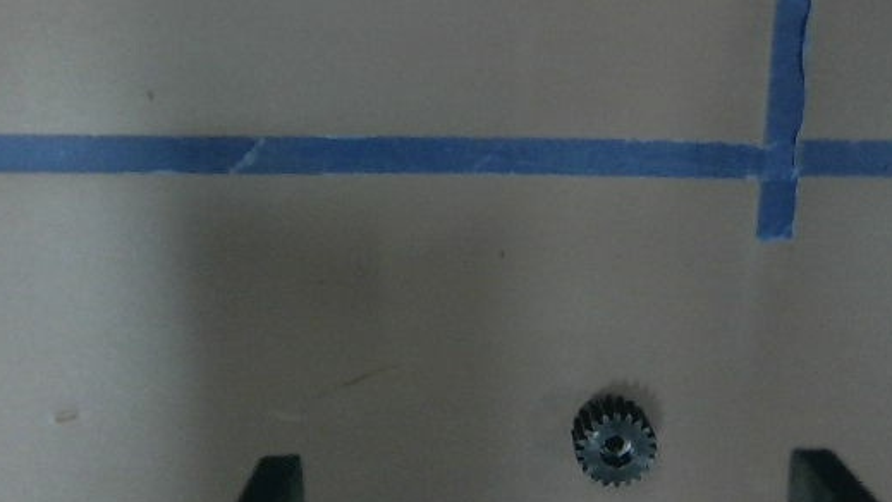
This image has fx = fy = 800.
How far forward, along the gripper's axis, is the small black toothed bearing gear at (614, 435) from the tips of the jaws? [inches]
around 2.1 in

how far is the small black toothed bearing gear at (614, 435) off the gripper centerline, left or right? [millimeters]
right 24 mm

